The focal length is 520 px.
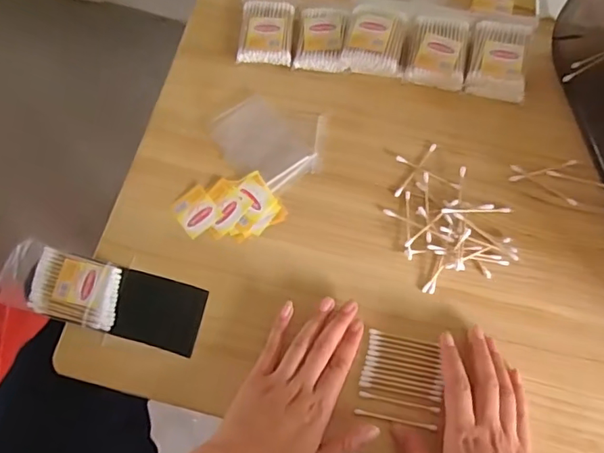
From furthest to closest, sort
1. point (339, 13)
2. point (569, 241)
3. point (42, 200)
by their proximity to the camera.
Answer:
point (42, 200) → point (339, 13) → point (569, 241)

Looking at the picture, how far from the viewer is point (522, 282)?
0.48 metres

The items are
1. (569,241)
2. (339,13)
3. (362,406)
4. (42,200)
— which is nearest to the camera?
(362,406)

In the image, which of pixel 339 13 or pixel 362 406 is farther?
pixel 339 13

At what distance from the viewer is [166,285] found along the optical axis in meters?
0.50

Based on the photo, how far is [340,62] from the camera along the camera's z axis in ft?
1.82

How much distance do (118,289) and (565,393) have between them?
41.4 cm

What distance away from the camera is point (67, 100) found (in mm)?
1210

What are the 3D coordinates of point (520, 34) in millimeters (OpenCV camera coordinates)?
(226, -198, 542)

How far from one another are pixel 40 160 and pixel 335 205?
89.9cm

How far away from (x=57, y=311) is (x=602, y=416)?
0.49 meters

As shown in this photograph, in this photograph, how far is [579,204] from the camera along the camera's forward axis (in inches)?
20.02

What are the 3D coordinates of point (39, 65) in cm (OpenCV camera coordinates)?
(-58.7, -35.9, 117.1)

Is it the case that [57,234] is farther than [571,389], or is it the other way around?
[57,234]

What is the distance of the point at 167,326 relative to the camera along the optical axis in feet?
1.59

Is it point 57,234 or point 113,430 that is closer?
point 113,430

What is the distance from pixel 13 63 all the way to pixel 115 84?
8.53 inches

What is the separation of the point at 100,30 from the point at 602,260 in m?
1.15

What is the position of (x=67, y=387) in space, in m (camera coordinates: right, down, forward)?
(-0.216, 0.148, 0.482)

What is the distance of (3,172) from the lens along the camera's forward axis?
1.10 m

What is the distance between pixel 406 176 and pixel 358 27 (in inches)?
6.64

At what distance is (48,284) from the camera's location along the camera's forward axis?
47.9cm

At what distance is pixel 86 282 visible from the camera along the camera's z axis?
48.3 cm
